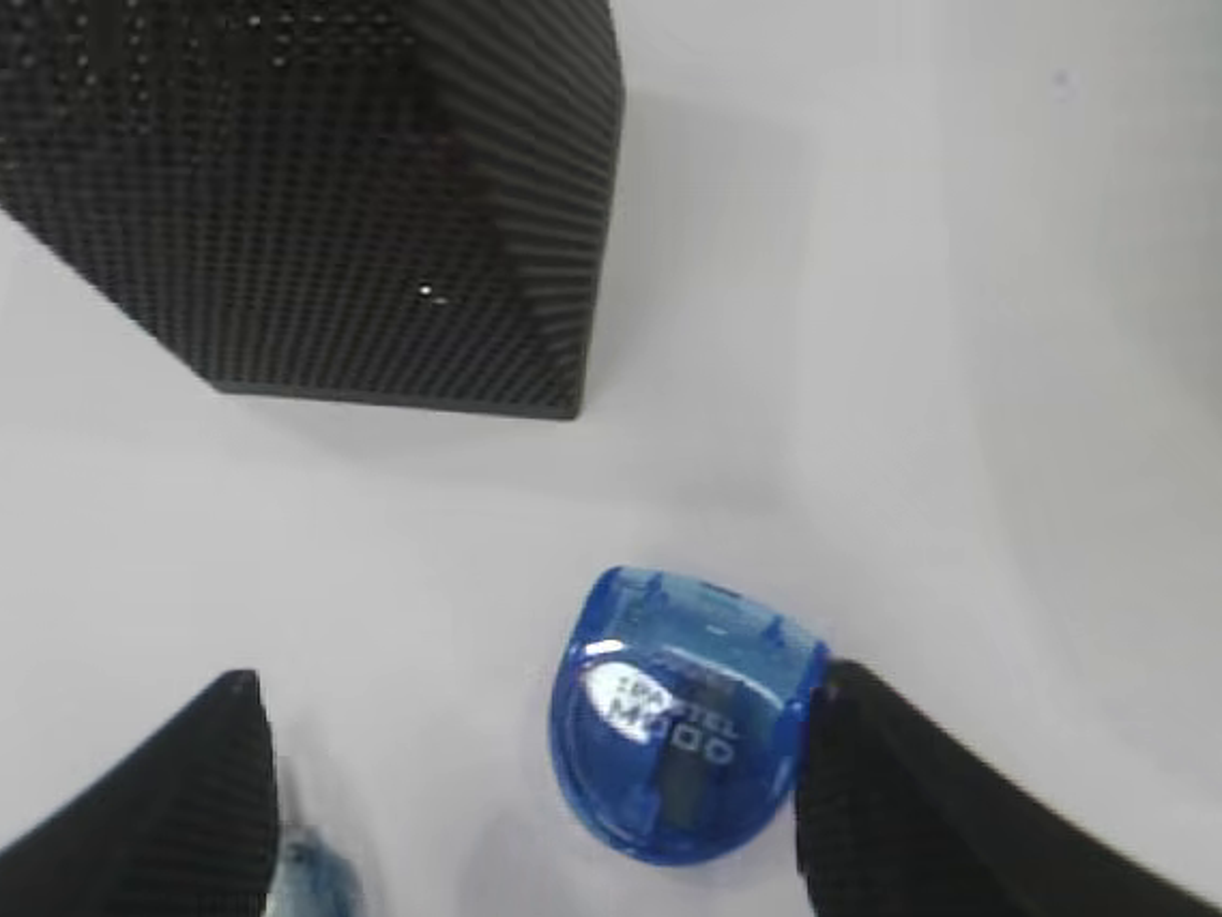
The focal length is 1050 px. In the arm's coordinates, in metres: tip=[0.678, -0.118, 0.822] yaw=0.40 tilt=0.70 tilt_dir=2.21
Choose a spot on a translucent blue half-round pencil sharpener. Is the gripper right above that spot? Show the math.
Translucent blue half-round pencil sharpener: at (681, 716)
Spot straight below the gripper: (570, 706)
Gap right in the picture ≈ 0.016 m
Gap up in the picture ≈ -0.001 m
Picture right, in the arm's axes = (cos(yaw), sin(yaw)) = (cos(0.40), sin(0.40)) = (0.921, 0.389)
Picture up, in the arm's axes = (-sin(yaw), cos(yaw)) = (-0.389, 0.921)
Move = gap right × picture right + gap up × picture up = 0.016 × (0.921, 0.389) + (-0.001) × (-0.389, 0.921) = (0.015, 0.005) m
Goal = tip + move = (0.678, -0.118) + (0.015, 0.005) = (0.693, -0.113) m
Length of the move = √(0.015² + 0.005²) = 0.016 m
Lined up (within 0.02 m)? 0.016 < 0.02, so yes
